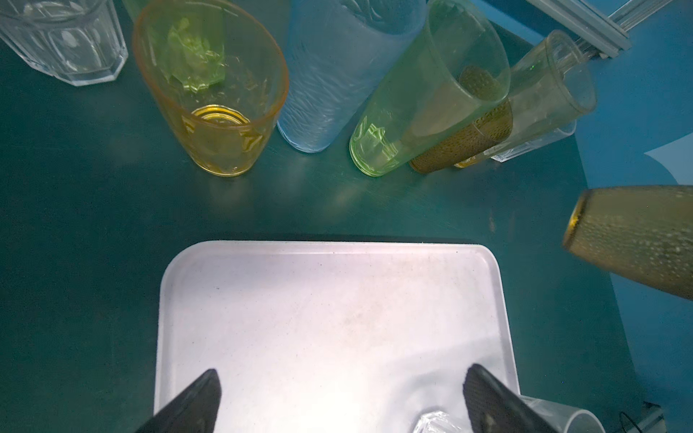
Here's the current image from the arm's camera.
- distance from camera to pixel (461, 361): 29 cm
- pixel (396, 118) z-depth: 20 cm
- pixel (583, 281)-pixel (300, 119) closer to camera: Pixel (300, 119)
